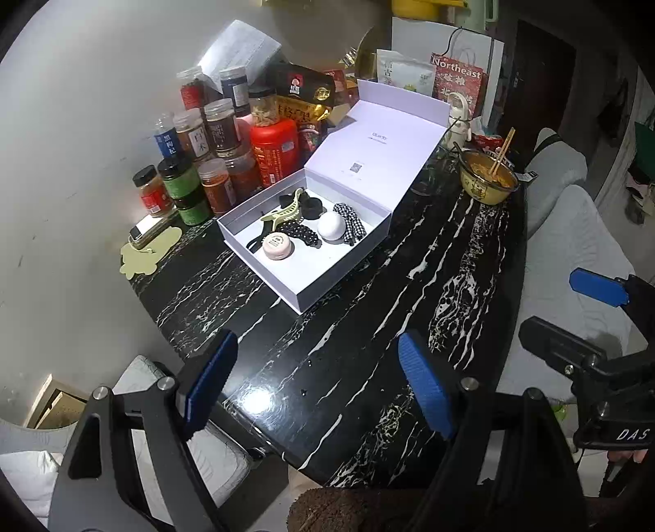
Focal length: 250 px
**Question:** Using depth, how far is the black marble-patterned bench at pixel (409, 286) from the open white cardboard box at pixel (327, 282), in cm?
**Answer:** 14.3

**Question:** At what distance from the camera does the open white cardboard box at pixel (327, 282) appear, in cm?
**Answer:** 37.9

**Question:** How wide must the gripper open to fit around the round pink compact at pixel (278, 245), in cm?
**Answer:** 5.2

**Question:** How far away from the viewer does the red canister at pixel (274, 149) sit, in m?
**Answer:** 0.450

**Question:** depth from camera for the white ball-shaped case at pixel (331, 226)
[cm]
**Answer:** 43.1

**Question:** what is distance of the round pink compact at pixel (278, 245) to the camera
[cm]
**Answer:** 42.6

